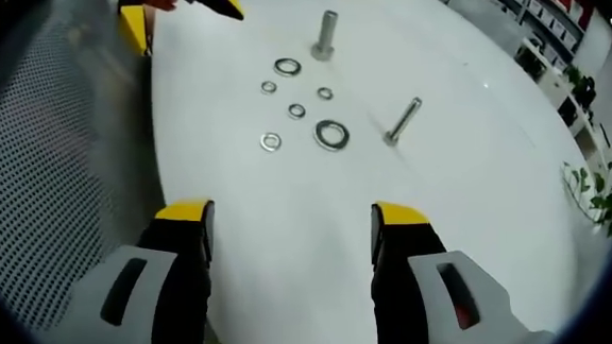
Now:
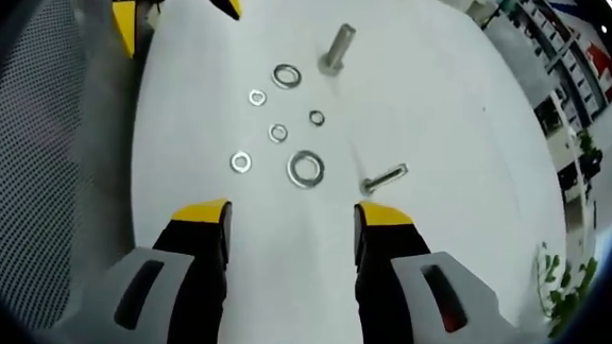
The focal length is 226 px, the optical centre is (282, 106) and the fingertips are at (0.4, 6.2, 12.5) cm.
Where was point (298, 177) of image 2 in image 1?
[327, 142]
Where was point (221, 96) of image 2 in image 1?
[234, 92]
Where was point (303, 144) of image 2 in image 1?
[321, 116]
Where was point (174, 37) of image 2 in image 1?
[175, 53]
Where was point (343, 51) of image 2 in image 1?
[331, 34]
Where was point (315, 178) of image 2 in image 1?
[341, 141]
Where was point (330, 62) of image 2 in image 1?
[322, 47]
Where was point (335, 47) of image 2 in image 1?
[323, 33]
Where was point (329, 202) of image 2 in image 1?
[360, 159]
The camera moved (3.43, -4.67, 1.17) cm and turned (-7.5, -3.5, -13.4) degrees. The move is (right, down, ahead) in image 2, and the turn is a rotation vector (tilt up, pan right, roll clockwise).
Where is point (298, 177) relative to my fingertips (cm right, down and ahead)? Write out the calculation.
Match in image 1: (327, 142)
Lens distortion: small
Without the rotation = (327, 142) rotated by (7.5, 3.5, 13.4) degrees = (334, 124)
Parallax in y = 124 - 177 = -53 px
Pixels from centre = 124 - 106 = 18 px
Depth = (focal length * move down - pixels from centre * move ahead) / parallax = (226 * (-4.67) - 18 * 1.17) / (-53) = (-1055.42 - 21.06) / (-53) = -1076.48 / (-53) = 20.3 cm
Right of the camera ≈ 1.5 cm
Down from the camera ≈ 6.6 cm
From the fingertips = (right, down, depth) - fingertips = (1.5, 6.6, 20.3) - (0.4, 6.2, 12.5) = (1.1, 0.4, 7.8) cm
Is that point where the fingertips would close? no
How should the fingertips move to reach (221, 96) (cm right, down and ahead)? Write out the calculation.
Match in image 1: (234, 92)
Lens distortion: small
Without the rotation = (234, 92) rotated by (7.5, 3.5, 13.4) degrees = (255, 53)
Parallax in y = 53 - 96 = -43 px
Pixels from centre = 53 - 106 = -53 px
Depth = (focal length * move down - pixels from centre * move ahead) / parallax = (226 * (-4.67) - (-53) * 1.17) / (-43) = (-1055.42 - (-62.01)) / (-43) = -993.41 / (-43) = 23.1 cm
Right of the camera ≈ -6.5 cm
Down from the camera ≈ -1.1 cm
From the fingertips = (right, down, depth) - fingertips = (-6.5, -1.1, 23.1) - (0.4, 6.2, 12.5) = (-6.9, -7.3, 10.6) cm
Is that point where the fingertips would close? no
